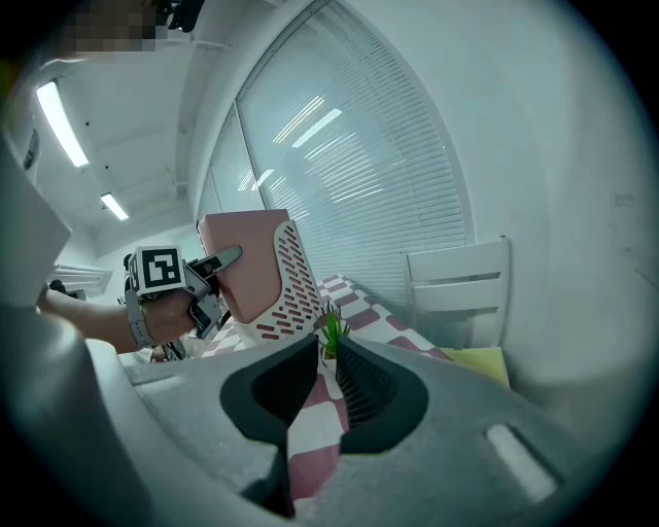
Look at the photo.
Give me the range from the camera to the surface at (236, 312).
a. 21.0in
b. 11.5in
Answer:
b
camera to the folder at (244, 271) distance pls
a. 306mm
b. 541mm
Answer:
a
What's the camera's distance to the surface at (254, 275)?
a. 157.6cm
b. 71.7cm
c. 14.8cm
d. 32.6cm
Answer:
d
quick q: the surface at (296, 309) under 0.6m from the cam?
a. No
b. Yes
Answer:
b
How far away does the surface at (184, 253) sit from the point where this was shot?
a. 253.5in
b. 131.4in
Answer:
b
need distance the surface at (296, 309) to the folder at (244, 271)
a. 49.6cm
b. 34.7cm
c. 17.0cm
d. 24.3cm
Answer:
c
